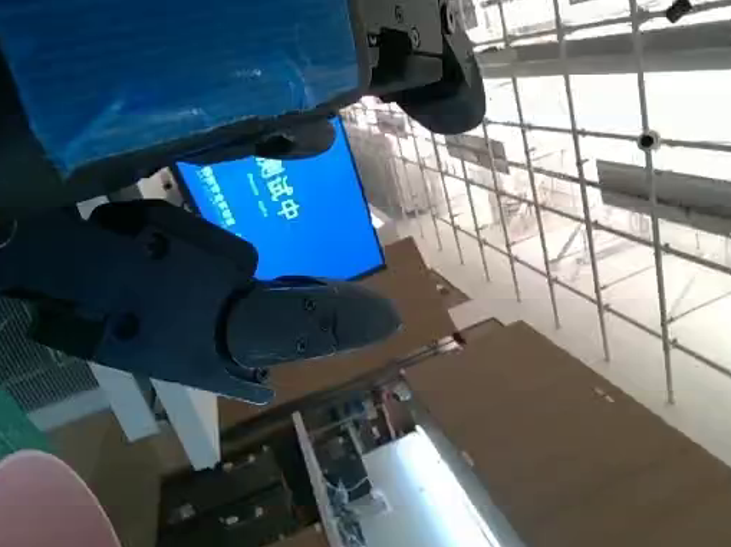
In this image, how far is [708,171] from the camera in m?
2.77

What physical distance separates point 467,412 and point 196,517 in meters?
1.32

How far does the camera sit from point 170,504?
266.3 centimetres

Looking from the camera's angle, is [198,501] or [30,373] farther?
[198,501]

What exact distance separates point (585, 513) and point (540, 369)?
2.684 ft

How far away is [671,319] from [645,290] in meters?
0.30

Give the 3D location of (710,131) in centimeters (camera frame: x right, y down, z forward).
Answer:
(168.2, -69.4, 268.5)

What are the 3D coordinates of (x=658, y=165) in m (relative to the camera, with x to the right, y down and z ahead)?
(1.628, -0.599, 3.075)

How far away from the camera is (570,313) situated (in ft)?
12.41

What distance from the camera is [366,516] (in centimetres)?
270.5

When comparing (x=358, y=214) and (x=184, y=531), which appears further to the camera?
(x=184, y=531)

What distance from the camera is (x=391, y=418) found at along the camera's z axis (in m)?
2.96

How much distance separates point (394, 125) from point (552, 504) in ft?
11.71

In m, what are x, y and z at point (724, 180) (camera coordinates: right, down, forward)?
(1.752, -0.455, 2.691)

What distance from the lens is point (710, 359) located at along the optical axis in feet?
9.69

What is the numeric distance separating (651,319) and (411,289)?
155.1cm

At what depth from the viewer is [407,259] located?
2911mm

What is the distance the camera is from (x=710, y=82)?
8.526 feet

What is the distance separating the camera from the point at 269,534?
2.44m

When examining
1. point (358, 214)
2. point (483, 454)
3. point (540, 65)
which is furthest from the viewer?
point (540, 65)

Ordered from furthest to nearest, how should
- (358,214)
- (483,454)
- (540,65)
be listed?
(540,65) → (483,454) → (358,214)

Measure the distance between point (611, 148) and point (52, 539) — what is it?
360.3 cm
